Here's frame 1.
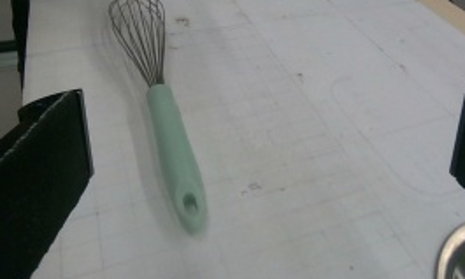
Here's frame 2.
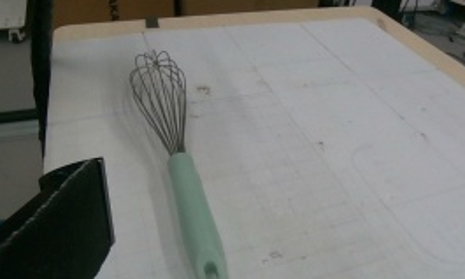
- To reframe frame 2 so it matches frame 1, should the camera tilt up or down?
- Down
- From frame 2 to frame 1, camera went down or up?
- Down
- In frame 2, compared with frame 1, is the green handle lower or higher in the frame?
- Lower
